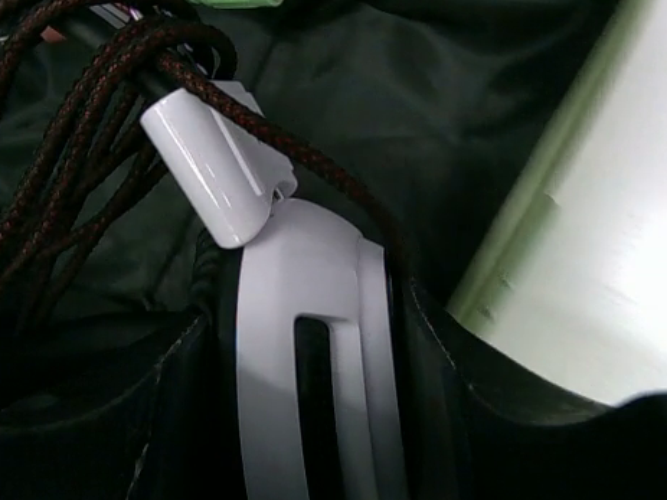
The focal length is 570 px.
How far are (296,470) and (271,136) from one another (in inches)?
2.74

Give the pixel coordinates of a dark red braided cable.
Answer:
(51, 156)

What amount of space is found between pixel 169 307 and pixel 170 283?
0.02 m

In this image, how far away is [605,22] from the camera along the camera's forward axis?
0.29 metres

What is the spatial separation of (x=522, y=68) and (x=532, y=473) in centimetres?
30.7

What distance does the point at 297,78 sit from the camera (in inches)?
14.60

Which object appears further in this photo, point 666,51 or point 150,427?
point 666,51

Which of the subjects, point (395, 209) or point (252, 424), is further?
point (395, 209)

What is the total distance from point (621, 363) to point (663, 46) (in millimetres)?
183

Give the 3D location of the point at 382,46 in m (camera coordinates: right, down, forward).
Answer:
(0.031, -0.127, 0.350)

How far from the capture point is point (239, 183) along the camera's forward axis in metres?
0.13

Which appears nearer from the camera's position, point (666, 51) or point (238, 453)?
point (238, 453)

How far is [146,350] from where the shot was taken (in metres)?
0.10

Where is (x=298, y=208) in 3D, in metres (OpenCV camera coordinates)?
(-0.008, -0.010, 0.138)

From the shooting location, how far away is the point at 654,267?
1.048 ft

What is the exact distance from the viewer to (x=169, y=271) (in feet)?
1.31

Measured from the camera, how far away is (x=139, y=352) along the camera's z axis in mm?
97

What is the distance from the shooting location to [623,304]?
0.32 m
